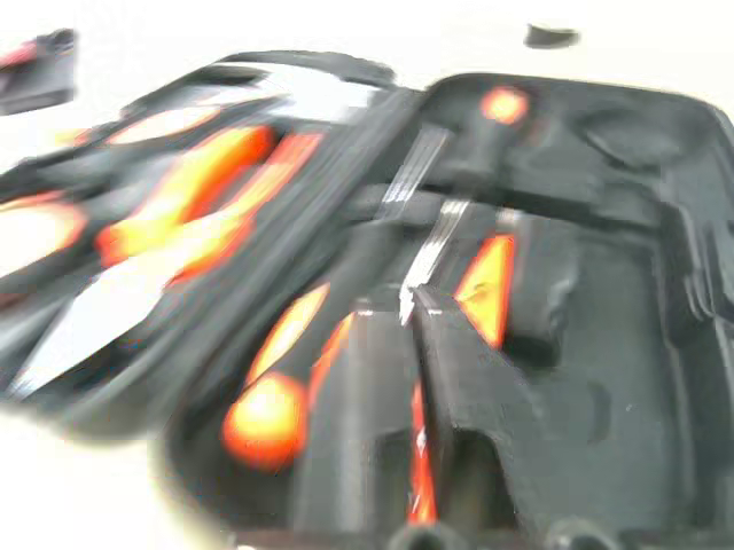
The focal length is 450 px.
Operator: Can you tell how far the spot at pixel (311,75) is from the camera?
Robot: About 27.4 centimeters.
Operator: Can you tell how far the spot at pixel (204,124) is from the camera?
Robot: About 22.7 centimeters.
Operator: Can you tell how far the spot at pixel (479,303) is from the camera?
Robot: About 13.8 centimeters.
